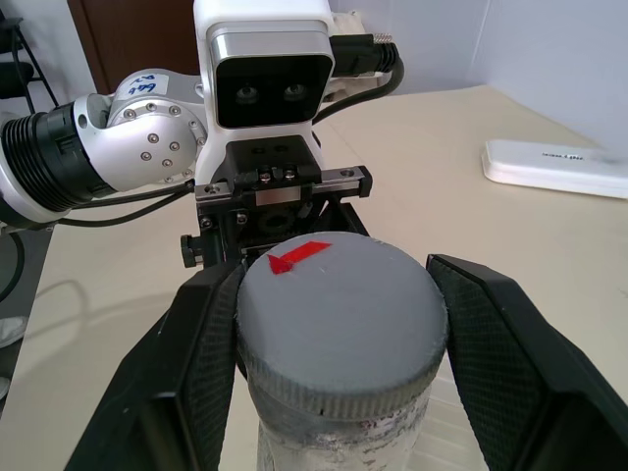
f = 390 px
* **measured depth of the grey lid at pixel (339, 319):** 8.5 centimeters
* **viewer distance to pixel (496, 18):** 77.0 centimeters
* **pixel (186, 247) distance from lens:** 16.8 centimeters
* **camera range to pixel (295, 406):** 7.6 centimeters
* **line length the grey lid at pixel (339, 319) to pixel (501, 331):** 3.2 centimeters
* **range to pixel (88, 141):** 20.9 centimeters
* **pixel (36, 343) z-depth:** 31.4 centimeters
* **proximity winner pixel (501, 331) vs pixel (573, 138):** pixel (501, 331)
